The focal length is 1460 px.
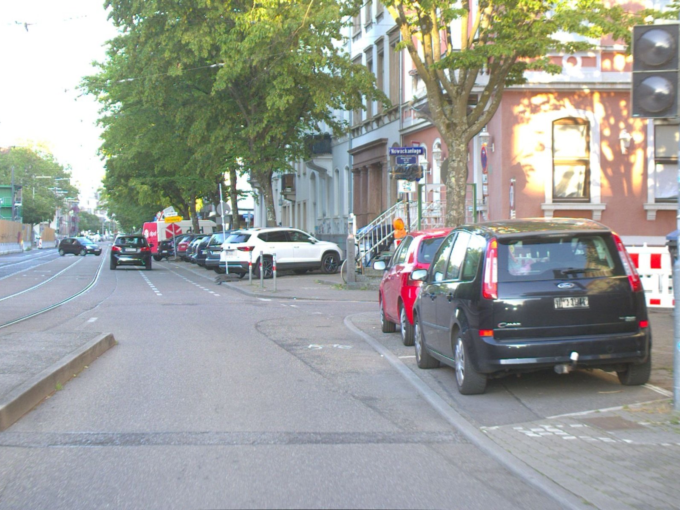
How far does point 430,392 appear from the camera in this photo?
46.0 ft

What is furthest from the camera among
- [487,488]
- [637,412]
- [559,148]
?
[559,148]

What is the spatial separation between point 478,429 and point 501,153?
21711mm

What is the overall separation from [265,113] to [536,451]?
129 feet

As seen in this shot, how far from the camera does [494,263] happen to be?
1291 centimetres

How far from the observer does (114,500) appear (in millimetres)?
8196

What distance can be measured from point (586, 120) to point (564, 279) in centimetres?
2279

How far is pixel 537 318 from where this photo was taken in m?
12.9

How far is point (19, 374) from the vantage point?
1378cm

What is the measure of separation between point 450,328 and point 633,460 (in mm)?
4793

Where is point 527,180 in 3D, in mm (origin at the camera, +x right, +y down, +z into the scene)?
(3791, -1494, 29581)

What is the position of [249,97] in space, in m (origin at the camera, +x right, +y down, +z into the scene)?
(-3.11, -5.40, 50.10)

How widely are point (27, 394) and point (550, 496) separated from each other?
5196mm

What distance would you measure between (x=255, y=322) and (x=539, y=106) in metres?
13.2

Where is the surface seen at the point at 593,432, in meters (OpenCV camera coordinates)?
(1.91, 1.33, 11.04)

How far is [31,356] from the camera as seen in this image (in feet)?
51.3

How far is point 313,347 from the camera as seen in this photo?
1953 centimetres

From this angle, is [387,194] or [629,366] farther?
[387,194]

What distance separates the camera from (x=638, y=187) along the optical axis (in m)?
35.1

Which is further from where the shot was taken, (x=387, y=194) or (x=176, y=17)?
(x=387, y=194)

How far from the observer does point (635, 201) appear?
35.2 metres

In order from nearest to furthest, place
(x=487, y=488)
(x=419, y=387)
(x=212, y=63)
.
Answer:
(x=487, y=488) → (x=419, y=387) → (x=212, y=63)

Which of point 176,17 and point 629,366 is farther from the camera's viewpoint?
point 176,17
